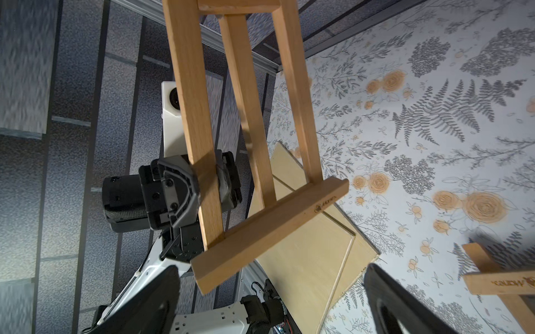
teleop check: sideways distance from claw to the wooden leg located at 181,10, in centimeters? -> In the left-right direction, the wooden leg located at 181,10 is displaced from the claw by 5.8 centimeters left.
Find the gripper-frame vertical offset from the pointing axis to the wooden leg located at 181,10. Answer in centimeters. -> For the arm to point straight at the wooden leg located at 181,10, its up/down shift in the gripper's own frame is 11.8 centimeters up.
